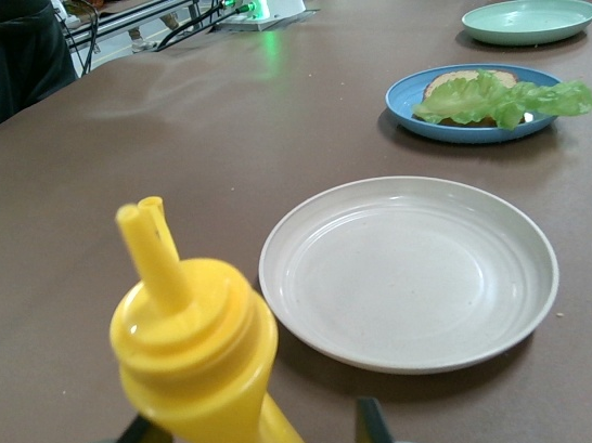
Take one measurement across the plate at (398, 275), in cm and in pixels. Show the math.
Real size ≈ 19.2 cm
Edges: (259, 275), (557, 275)
Apparent size = 557 - 259 = 298 px
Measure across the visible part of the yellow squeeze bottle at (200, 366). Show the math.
Real size ≈ 4.0 cm
Edges: (125, 390), (275, 344)
Apparent size = sqrt((275 - 125)^2 + (390 - 344)^2) = 157 px
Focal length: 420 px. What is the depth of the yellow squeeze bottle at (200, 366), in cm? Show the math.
Distance = focal length * real size / apparent size = 420 * 4.0 / 157 = 10.7 cm
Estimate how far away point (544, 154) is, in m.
0.41
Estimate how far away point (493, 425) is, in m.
0.22
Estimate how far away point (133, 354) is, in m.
0.10
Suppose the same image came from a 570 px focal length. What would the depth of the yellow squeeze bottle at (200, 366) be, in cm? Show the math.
Distance = focal length * real size / apparent size = 570 * 4.0 / 157 = 14.5 cm
